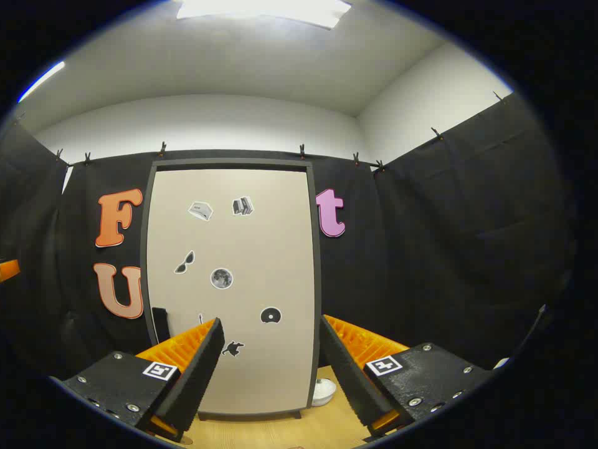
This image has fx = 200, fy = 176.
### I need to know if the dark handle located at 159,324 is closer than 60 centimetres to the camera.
Yes

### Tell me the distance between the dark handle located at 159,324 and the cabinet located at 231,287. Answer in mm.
200 millimetres

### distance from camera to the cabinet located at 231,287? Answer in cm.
37 centimetres

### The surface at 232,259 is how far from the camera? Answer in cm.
38 centimetres

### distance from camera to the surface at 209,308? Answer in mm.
344 millimetres

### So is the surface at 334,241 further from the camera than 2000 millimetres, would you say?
No

